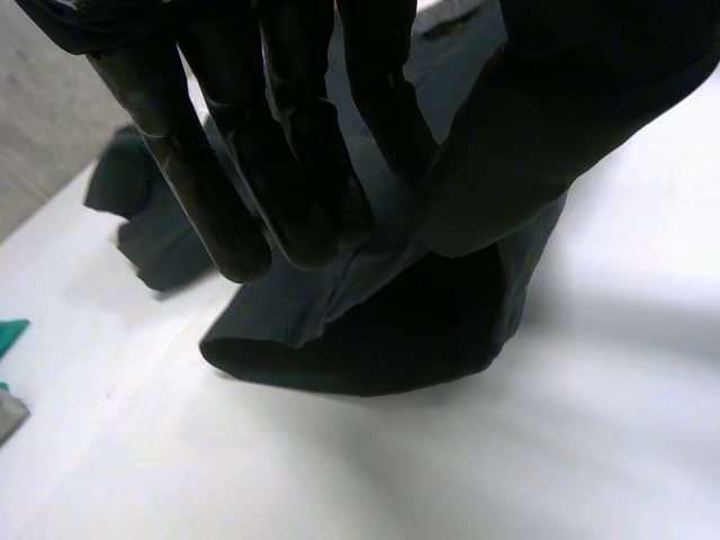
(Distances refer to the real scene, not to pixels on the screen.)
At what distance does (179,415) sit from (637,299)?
0.277 meters

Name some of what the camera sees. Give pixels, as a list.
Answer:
- folded leg hem [383, 339]

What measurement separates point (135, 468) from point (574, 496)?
247mm

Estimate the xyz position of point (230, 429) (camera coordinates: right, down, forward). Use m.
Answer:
(-0.078, 0.093, 0.263)

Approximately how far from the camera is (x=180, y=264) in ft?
1.219

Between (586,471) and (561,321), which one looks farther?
(561,321)

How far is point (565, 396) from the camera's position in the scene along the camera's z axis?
0.204 m

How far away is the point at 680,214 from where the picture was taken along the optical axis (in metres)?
0.241

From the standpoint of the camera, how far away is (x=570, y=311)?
23.0 cm

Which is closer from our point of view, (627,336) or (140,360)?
(627,336)

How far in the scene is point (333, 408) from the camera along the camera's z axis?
245mm

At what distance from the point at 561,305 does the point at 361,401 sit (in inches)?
4.69

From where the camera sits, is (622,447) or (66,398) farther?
(66,398)

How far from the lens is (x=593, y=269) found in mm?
241

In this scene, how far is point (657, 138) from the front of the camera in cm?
28.1

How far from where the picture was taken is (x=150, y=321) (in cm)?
36.5

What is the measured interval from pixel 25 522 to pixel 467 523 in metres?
0.279

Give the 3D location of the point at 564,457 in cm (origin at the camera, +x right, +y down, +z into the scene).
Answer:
(8.7, 7.9, 18.8)
